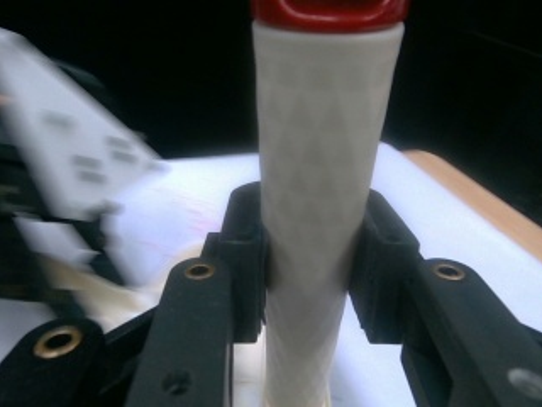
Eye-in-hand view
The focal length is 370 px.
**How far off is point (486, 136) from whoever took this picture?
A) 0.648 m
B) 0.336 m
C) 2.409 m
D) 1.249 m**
D

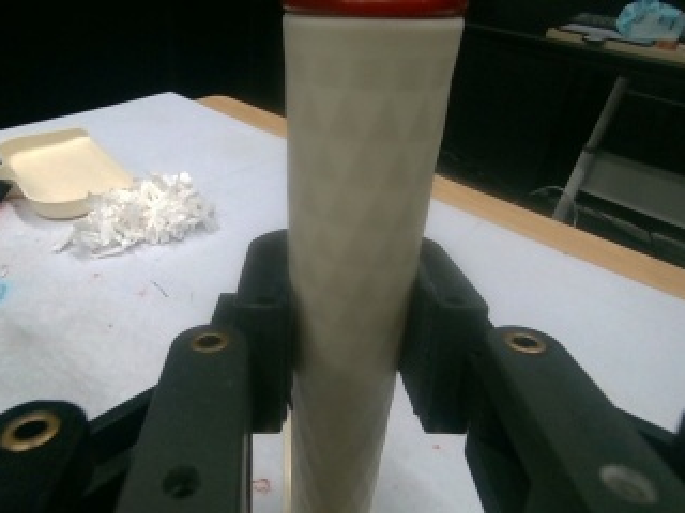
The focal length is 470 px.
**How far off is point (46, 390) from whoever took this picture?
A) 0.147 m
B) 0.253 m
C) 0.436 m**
B

